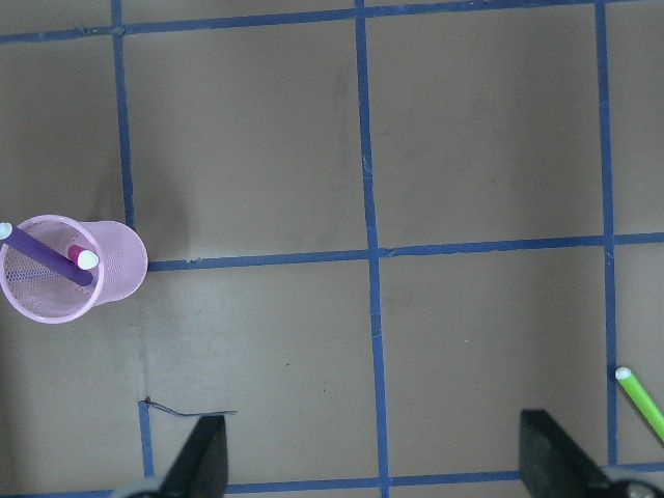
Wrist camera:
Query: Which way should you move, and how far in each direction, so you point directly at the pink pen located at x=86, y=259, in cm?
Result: Shift 21.8cm to the left and 2.2cm up.
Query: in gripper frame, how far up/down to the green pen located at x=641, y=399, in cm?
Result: It's 12.9cm down.
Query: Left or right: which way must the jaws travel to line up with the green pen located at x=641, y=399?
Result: I'm going with right.
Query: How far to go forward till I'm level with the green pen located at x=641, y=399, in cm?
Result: 31.1cm from the fingertips.
